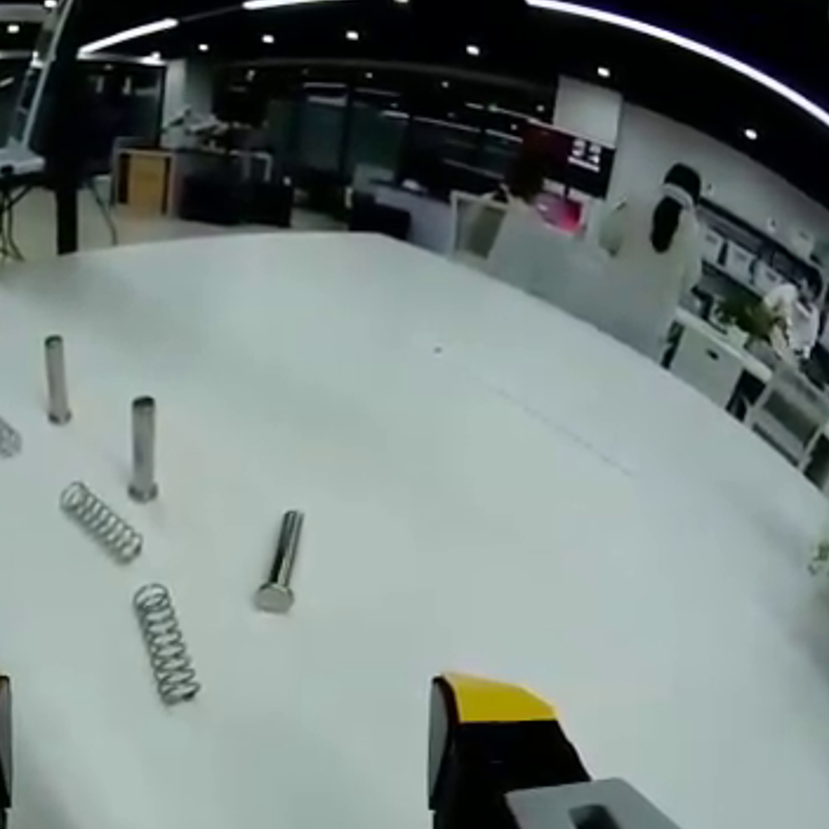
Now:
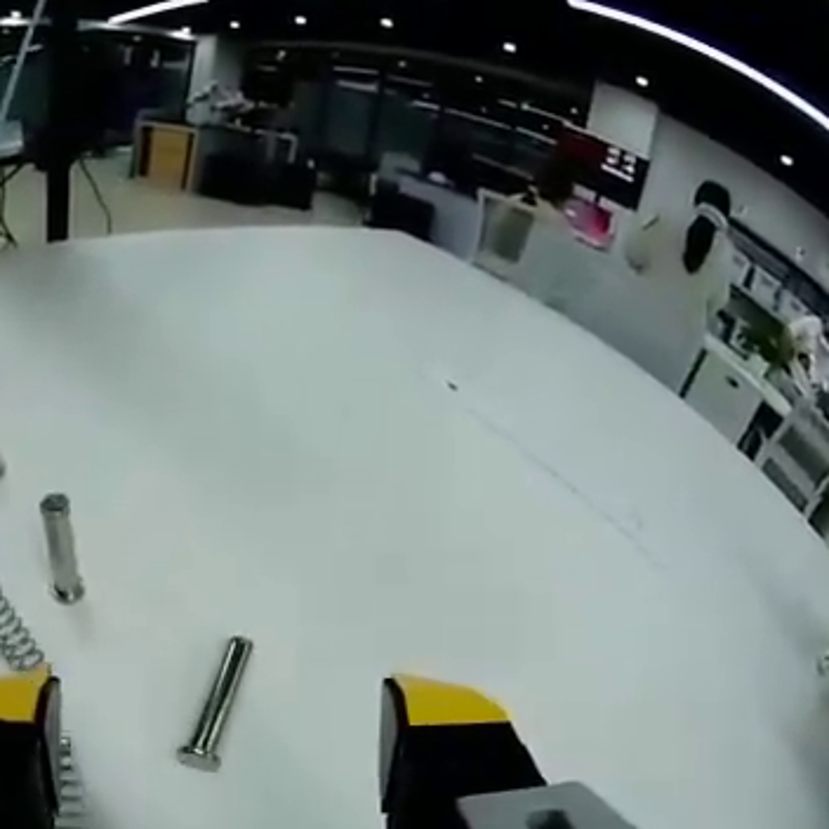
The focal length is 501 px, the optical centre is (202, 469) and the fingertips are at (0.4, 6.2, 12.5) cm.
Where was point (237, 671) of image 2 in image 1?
[296, 531]
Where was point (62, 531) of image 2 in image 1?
[146, 432]
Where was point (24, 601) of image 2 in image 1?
[111, 499]
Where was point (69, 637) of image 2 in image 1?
[150, 524]
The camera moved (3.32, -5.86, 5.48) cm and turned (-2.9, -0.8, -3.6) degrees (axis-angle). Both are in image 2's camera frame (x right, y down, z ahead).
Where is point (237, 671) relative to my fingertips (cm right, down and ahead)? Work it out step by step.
Match in image 1: (296, 531)
Lens distortion: small
Corrected for the turn = (296, 531) rotated by (2.9, 0.8, 3.6) degrees = (299, 512)
Shift in y = 512 - 671 = -159 px
Pixels from centre = 512 - 469 = 43 px
Depth = (focal length × move down - pixels from centre × move ahead) / shift = (501 × (-5.86) - 43 × 5.48) / (-159) = (-2935.86 - 235.64) / (-159) = -3171.5 / (-159) = 19.9 cm
Right of the camera ≈ 1.5 cm
Down from the camera ≈ 8.6 cm
From the fingertips = (right, down, depth) - fingertips = (1.5, 8.6, 19.9) - (0.4, 6.2, 12.5) = (1.1, 2.4, 7.4) cm
Is that point where the fingertips would close? no
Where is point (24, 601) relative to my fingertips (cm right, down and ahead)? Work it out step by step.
Match in image 1: (111, 499)
Lens distortion: small
Corrected for the turn = (111, 499) rotated by (2.9, 0.8, 3.6) degrees = (117, 468)
Shift in y = 468 - 601 = -133 px
Pixels from centre = 468 - 469 = -1 px
Depth = (focal length × move down - pixels from centre × move ahead) / shift = (501 × (-5.86) - (-1) × 5.48) / (-133) = (-2935.86 - (-5.48)) / (-133) = -2930.38 / (-133) = 22.0 cm
Right of the camera ≈ -8.4 cm
Down from the camera ≈ 6.3 cm
From the fingertips = (right, down, depth) - fingertips = (-8.4, 6.3, 22.0) - (0.4, 6.2, 12.5) = (-8.8, 0.1, 9.5) cm
Is that point where the fingertips would close? no
